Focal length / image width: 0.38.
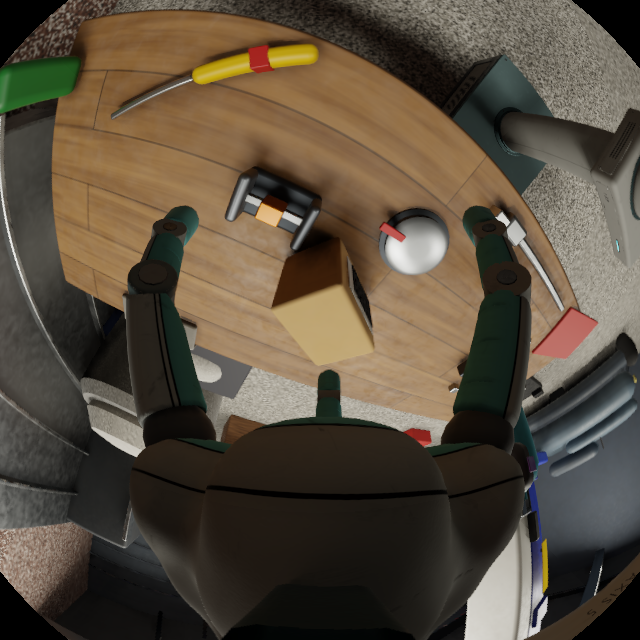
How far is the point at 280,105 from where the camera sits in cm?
28.4

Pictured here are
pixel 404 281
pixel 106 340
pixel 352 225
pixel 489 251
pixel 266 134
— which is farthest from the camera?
pixel 106 340

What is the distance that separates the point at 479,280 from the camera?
0.499 meters

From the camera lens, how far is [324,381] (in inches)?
8.57

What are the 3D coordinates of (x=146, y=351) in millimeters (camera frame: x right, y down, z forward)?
(-53, 10, 62)

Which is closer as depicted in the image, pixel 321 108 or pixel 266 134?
pixel 321 108

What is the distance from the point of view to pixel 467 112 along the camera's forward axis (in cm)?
53.3

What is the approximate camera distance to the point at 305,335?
416 mm

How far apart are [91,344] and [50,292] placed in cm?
78.2

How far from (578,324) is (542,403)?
4.096m

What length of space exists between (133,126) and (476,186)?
26.64 inches

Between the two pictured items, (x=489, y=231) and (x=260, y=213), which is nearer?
(x=489, y=231)

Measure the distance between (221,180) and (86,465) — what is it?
8.966ft

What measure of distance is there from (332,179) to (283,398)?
8.218 feet

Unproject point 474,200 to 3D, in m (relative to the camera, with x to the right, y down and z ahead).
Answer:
(0.299, -0.232, 0.370)

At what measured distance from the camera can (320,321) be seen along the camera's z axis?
391mm

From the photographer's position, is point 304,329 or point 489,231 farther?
point 304,329

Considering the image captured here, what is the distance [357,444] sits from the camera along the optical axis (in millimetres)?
29

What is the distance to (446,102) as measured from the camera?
64.1 centimetres

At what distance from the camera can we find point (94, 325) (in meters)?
1.330

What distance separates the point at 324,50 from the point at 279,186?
256 millimetres

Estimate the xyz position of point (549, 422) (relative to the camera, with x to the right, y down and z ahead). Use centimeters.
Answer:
(369.0, 164.8, 245.7)

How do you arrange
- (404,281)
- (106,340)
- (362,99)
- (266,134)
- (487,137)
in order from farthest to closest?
(106,340) > (487,137) > (404,281) > (266,134) > (362,99)
